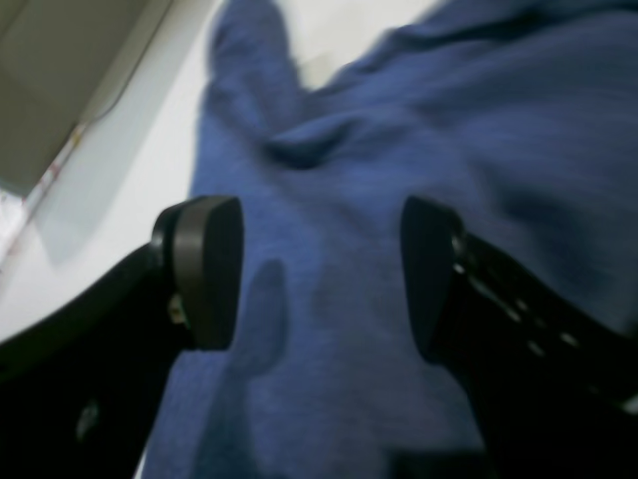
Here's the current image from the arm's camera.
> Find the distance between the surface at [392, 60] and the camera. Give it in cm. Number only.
22.4
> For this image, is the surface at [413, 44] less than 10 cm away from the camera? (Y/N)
N.
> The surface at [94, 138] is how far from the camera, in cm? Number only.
39.8
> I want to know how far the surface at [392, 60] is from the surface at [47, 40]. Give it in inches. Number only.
15.3
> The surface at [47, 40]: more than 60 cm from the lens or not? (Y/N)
N.
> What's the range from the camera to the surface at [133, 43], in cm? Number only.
44.6
